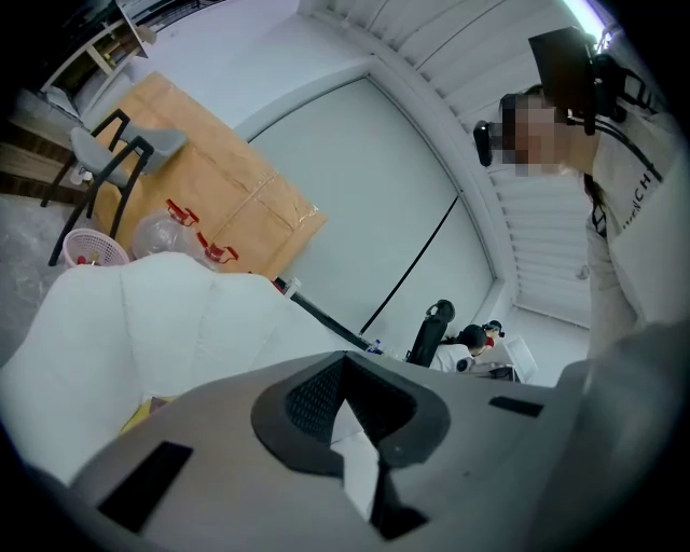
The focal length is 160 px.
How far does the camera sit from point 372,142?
113.2cm

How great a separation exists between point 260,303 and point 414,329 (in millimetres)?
1573

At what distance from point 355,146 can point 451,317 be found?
4.737ft

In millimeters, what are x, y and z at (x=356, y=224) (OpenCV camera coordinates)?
(91, -378, 1189)

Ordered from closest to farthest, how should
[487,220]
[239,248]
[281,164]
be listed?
[239,248] < [281,164] < [487,220]

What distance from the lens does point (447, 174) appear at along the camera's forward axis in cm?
144.7

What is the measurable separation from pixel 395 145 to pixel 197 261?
1.670 meters

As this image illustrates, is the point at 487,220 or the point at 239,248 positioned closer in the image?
the point at 239,248

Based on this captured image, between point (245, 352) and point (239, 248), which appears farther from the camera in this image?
point (239, 248)

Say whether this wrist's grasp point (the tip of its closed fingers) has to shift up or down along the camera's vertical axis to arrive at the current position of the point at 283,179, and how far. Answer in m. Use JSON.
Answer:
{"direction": "up", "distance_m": 0.571}

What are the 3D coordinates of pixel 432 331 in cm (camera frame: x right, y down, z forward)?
(56.8, 36.5, 93.5)

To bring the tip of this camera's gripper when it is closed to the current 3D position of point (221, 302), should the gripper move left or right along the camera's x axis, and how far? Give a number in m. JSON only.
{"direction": "left", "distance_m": 0.311}

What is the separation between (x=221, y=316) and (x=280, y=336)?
0.167 m

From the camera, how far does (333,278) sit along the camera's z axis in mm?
1194

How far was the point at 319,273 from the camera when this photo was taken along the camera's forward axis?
1.153 m

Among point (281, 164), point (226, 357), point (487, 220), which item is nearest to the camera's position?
point (226, 357)

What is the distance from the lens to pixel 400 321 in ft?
4.828

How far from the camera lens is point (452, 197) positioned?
151.7cm

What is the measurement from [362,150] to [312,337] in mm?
1383

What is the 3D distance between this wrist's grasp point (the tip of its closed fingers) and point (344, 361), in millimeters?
17

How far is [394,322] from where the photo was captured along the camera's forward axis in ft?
4.748

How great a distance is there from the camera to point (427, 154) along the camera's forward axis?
133.5 cm

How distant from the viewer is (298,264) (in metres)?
1.091

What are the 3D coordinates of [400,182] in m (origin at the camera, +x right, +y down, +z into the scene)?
(0.493, -0.809, 1.270)

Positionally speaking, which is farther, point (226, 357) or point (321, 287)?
point (321, 287)

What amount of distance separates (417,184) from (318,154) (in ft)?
3.063

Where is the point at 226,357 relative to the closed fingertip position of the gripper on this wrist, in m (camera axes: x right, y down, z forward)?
(-0.298, 0.151, 0.215)
